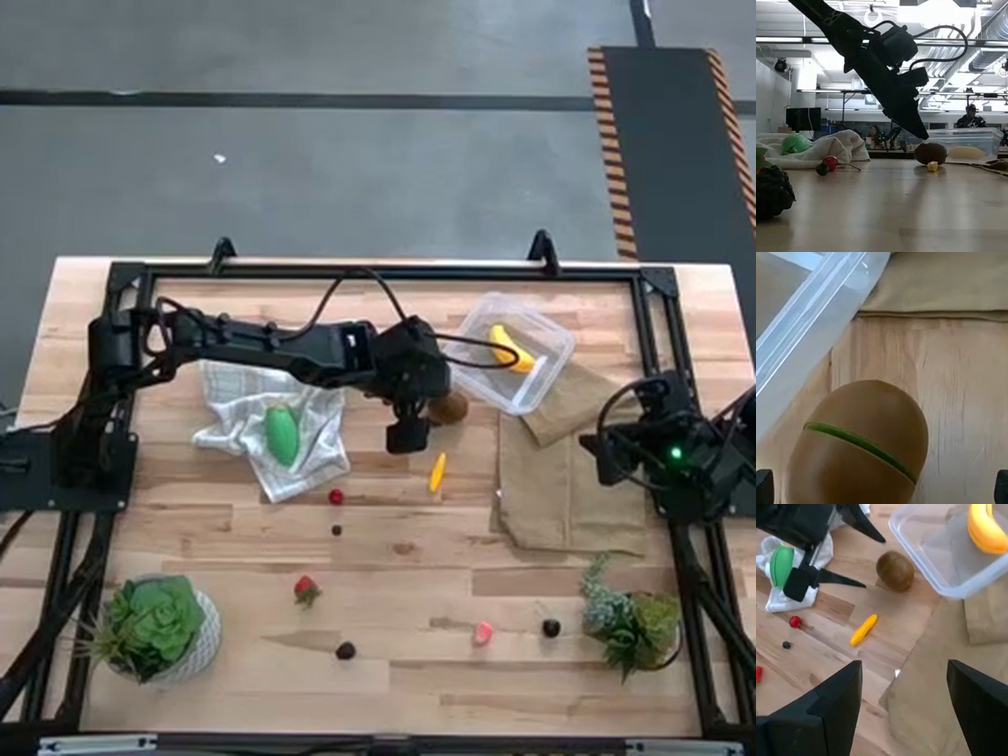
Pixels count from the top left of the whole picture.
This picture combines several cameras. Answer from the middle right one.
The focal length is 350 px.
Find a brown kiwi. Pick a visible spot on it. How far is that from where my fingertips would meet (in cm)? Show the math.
Where the fingertips would meet: at (892, 488), depth ≈ 11.0 cm
Brown kiwi: at (858, 462), depth ≈ 12.4 cm
Forward = object depth − fingertip depth = 12.4 − 11.0 = 1.4 cm
Right of the fingertips ≈ -1.1 cm
Down from the fingertips ≈ -0.7 cm
Total distance = √(forward² + right² + down²) = √(1.4² + (-1.1)² + (-0.7)²) = 1.9 cm
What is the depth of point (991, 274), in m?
0.191
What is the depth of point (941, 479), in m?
0.163
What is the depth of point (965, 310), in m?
0.187
